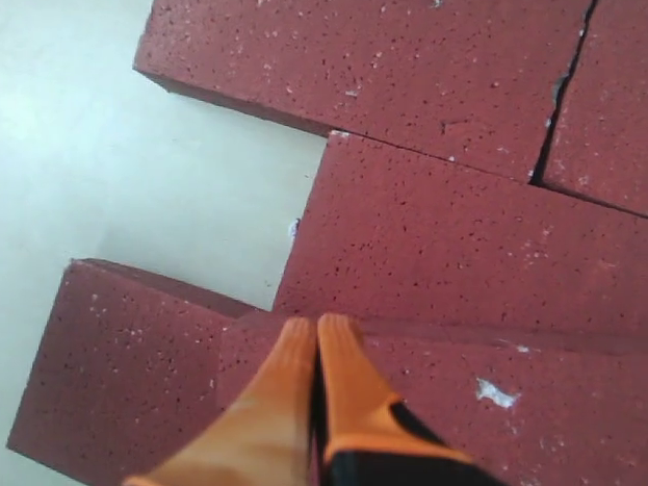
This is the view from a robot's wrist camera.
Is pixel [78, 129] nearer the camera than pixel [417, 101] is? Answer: No.
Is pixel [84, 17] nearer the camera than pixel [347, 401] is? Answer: No.
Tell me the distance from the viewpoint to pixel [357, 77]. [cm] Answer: It's 28.5 centimetres away.
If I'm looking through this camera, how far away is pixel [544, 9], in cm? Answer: Somewhere near 27.0 centimetres.
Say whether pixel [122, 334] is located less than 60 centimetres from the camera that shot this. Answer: Yes.
